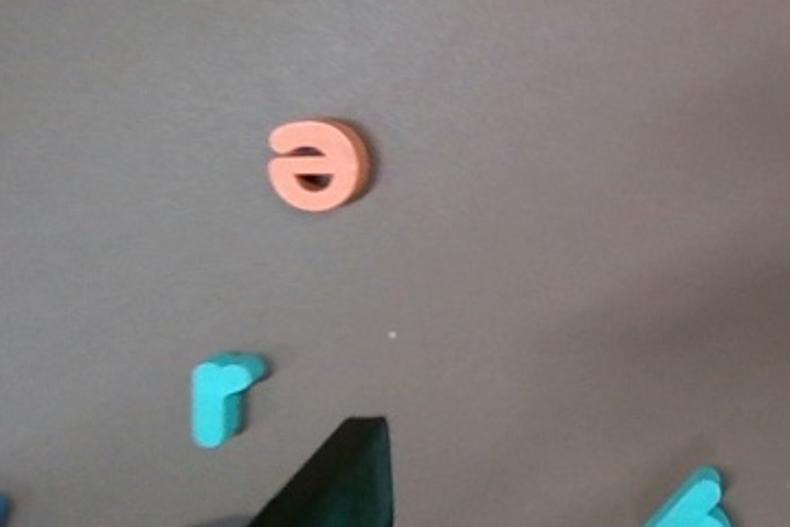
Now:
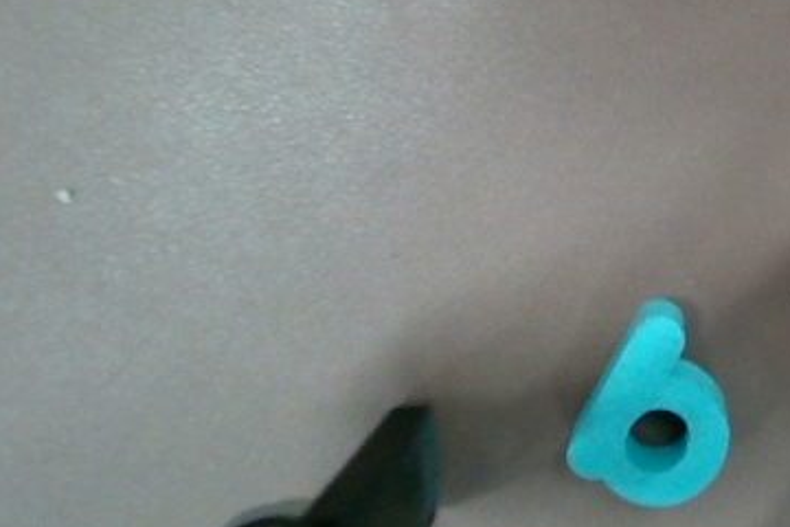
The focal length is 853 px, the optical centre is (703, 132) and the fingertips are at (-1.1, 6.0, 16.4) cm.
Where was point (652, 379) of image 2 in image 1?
[696, 514]
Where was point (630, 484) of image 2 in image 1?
out of view
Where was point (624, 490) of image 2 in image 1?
out of view
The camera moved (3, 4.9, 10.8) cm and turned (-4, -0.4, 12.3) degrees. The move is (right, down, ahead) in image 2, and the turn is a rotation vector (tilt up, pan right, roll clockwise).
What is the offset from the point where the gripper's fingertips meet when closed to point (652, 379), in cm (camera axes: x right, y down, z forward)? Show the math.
Same point in image 1: (696, 514)
Lens distortion: small
Without the rotation = (696, 514) rotated by (4, 0.4, -12.3) degrees = (775, 437)
Disparity in x = 775 - 652 = 123 px
Pixels from centre = 775 - 703 = 72 px
Depth = (focal length * move right - pixels from centre * move ahead) / disparity = (853 * 3 - 72 * 10.8) / 123 = (2559 - 777.6) / 123 = 1781.4 / 123 = 14.5 cm
Right of the camera = (x - centre x) * depth / focal length = (652 - 703) * 14.5 / 853 = -0.9 cm
Down from the camera = (y - centre y) * depth / focal length = (379 - 132) * 14.5 / 853 = 4.2 cm
From the fingertips = (right, down, depth) - fingertips = (-0.9, 4.2, 14.5) - (-1.1, 6.0, 16.4) = (0.2, -1.8, -1.9) cm
Would closing now pinch that exact spot? no
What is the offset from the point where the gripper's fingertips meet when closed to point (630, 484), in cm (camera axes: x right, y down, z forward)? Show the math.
Same point in image 1: out of view, so can't triangulate
Depth by eye ≈ 14.4 cm
Right of the camera = (x - centre x) * depth / focal length = (630 - 703) * 14.4 / 853 = -1.2 cm
Down from the camera = (y - centre y) * depth / focal length = (484 - 132) * 14.4 / 853 = 5.9 cm
From the fingertips = (right, down, depth) - fingertips = (-1.2, 5.9, 14.4) - (-1.1, 6.0, 16.4) = (-0.1, -0.1, -2.0) cm
Would closing now pinch that exact spot? yes
